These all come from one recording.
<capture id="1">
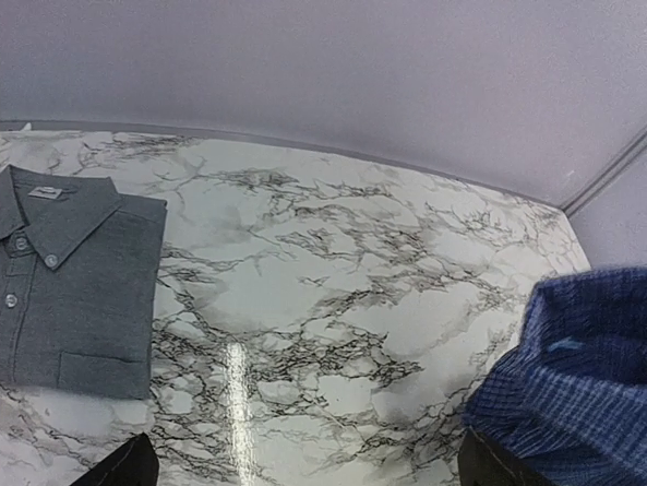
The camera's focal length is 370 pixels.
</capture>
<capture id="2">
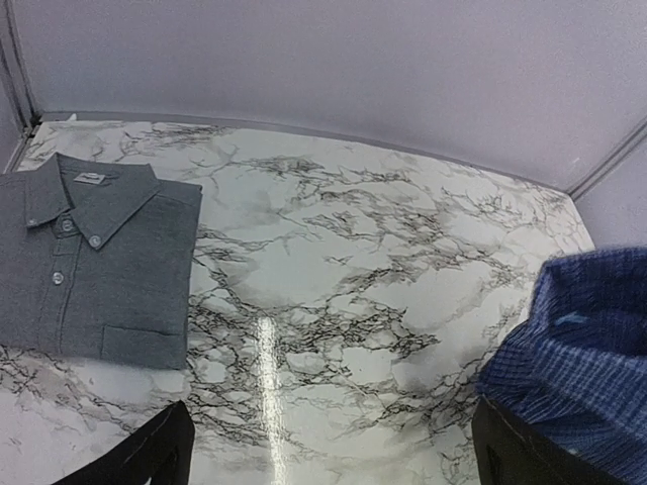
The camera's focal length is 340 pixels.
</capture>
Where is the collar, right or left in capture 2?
left
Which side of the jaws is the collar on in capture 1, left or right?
left
